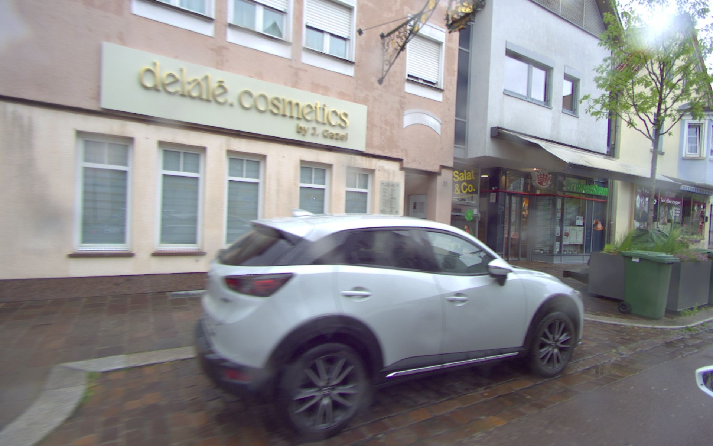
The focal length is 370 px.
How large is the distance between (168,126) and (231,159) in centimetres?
122

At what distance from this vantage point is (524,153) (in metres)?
10.8

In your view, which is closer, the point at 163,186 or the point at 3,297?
the point at 3,297

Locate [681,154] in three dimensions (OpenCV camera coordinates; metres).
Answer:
(14.33, -3.04, 16.27)

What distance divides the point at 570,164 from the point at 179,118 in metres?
8.15

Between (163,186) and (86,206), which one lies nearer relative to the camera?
(86,206)

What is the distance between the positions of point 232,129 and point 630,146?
14.9 meters

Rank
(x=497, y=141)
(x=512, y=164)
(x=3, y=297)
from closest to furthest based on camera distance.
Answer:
(x=3, y=297) → (x=497, y=141) → (x=512, y=164)

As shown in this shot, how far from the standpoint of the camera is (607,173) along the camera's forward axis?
30.0ft

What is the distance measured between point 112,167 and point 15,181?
4.04 ft

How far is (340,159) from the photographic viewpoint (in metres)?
8.17

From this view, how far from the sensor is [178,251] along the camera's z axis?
6.51m

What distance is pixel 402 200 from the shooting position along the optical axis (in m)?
10.8

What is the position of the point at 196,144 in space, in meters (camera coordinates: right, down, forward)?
(-3.00, -1.45, 6.76)

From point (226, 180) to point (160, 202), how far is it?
1.21m

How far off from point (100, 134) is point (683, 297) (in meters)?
10.5

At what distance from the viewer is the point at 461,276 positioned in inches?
125

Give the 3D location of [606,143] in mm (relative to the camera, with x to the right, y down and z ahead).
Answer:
(9319, -2977, 13787)

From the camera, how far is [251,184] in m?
7.39

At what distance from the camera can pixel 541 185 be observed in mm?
12758

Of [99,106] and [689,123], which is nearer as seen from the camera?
[99,106]

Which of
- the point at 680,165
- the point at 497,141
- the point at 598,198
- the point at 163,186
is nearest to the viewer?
the point at 163,186

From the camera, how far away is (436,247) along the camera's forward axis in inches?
128
